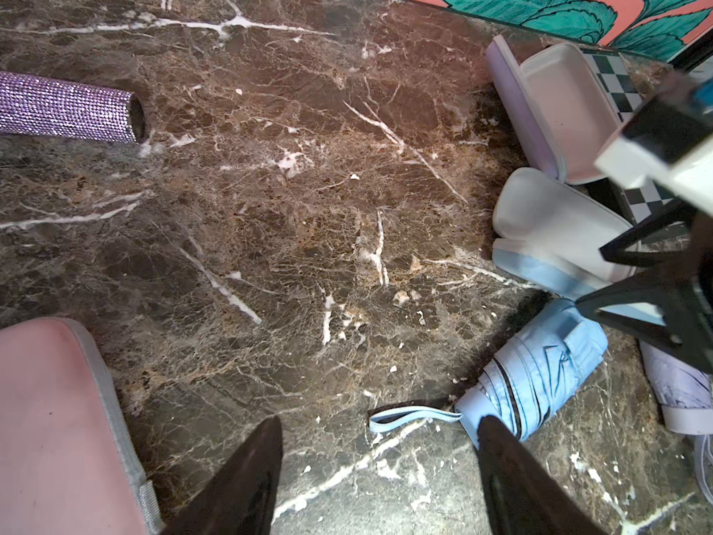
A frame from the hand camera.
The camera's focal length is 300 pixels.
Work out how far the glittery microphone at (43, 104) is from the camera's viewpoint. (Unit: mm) 223 mm
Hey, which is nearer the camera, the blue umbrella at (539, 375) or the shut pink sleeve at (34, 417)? the shut pink sleeve
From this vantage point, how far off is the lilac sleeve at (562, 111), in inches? 14.8 in
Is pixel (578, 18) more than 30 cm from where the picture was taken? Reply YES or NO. YES
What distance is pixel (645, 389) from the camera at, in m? 0.315 m
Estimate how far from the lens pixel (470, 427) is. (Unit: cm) 24.5 cm
